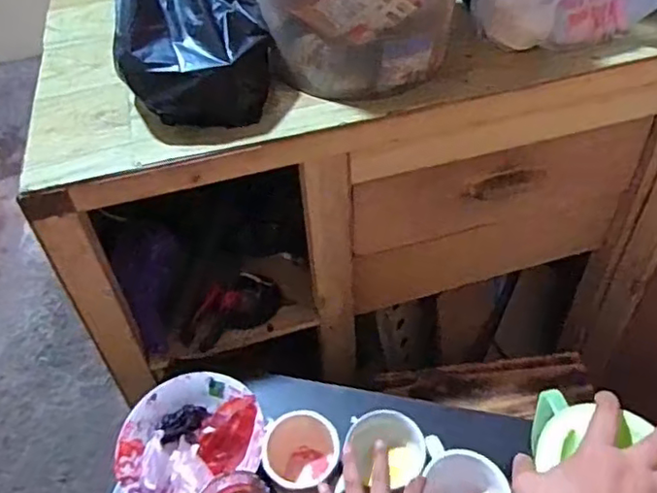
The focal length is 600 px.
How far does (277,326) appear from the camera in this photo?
0.853 meters

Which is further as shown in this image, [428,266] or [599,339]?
[599,339]

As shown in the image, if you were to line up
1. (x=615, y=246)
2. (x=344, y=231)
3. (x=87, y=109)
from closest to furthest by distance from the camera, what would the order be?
(x=87, y=109) → (x=344, y=231) → (x=615, y=246)

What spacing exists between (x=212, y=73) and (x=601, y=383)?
89.0 centimetres

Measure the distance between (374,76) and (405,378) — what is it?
43.9 centimetres

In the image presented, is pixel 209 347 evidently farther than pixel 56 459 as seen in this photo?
No

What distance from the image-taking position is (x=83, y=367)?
1697 mm

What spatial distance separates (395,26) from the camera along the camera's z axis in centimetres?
58.6

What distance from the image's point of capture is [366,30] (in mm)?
581

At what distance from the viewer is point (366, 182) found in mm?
701

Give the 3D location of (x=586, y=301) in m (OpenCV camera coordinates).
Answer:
(0.447, 0.090, 1.066)

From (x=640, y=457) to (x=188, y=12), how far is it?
55.5 centimetres

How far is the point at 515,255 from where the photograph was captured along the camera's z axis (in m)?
0.929

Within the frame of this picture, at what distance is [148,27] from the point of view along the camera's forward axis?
578mm

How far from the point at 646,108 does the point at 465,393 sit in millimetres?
441

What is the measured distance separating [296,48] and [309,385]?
40.8cm

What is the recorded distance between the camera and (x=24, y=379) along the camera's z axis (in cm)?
171.0

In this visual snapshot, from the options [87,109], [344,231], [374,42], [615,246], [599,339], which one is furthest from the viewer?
[599,339]

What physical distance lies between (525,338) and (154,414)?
78.9 centimetres

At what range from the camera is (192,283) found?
34.83 inches

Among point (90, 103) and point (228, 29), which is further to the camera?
point (90, 103)

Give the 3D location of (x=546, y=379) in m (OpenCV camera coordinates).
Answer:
(0.294, 0.175, 0.841)

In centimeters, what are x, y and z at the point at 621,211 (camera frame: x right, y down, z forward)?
(43.6, -5.7, 90.1)
